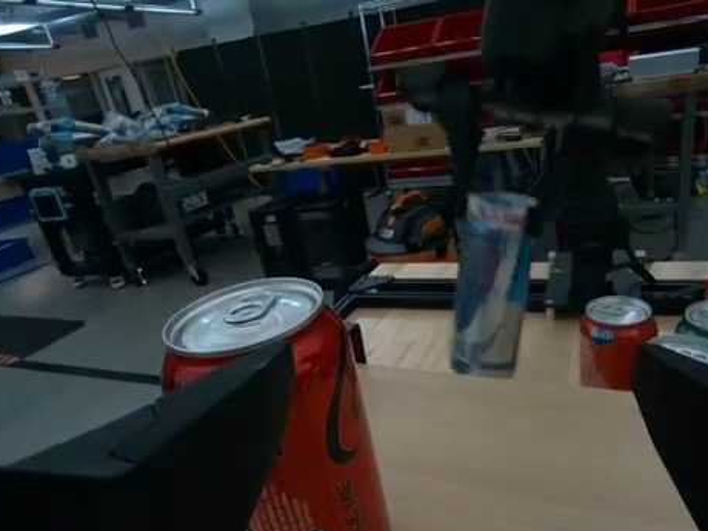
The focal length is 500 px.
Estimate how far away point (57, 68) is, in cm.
459.0
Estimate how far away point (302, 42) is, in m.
4.023
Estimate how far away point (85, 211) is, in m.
3.394
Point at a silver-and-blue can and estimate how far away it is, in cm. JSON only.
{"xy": [497, 245], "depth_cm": 33.6}
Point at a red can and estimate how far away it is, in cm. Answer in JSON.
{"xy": [319, 514], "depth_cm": 17.4}
